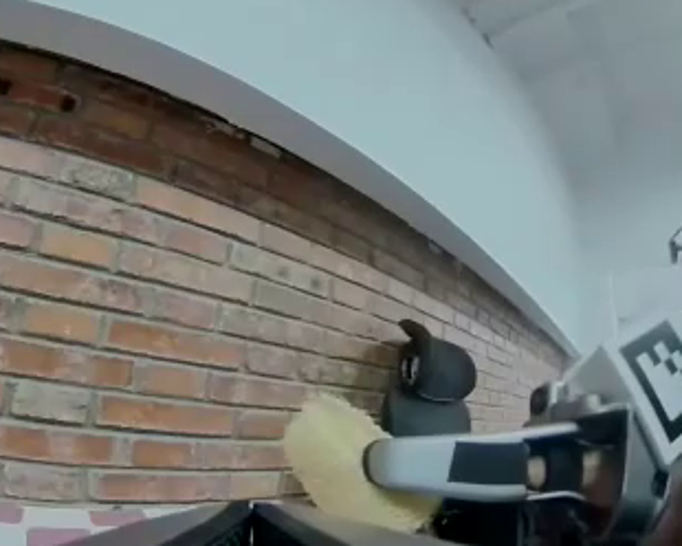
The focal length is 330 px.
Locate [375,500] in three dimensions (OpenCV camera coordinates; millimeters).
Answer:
(24, 117, 152)

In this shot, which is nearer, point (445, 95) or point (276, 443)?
point (276, 443)

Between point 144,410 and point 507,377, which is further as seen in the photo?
point 507,377

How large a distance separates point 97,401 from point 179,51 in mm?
528

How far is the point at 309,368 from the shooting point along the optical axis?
64.7 centimetres

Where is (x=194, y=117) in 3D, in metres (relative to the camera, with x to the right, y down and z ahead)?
(-0.253, -0.299, 0.566)

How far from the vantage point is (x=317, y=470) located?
0.162 m

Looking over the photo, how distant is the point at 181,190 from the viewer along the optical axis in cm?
52.2

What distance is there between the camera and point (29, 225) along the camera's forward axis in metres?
0.341

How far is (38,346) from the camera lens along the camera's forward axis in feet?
1.046

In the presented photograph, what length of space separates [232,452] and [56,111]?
25.59 inches

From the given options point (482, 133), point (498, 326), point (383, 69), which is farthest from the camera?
point (498, 326)

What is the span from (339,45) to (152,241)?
565mm

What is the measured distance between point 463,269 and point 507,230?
0.206 metres

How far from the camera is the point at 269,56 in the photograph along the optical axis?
53.2 cm

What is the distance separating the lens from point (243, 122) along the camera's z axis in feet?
1.875

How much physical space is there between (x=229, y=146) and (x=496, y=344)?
1.248 m

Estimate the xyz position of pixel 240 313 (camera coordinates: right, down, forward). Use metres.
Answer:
(-0.173, 0.069, 0.559)

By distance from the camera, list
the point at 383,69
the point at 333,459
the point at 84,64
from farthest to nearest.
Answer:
the point at 383,69, the point at 84,64, the point at 333,459

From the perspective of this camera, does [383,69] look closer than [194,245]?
No

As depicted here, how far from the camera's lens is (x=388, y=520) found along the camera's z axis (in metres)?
0.146

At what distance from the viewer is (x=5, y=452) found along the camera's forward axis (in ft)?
0.817

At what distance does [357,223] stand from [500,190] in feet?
2.158
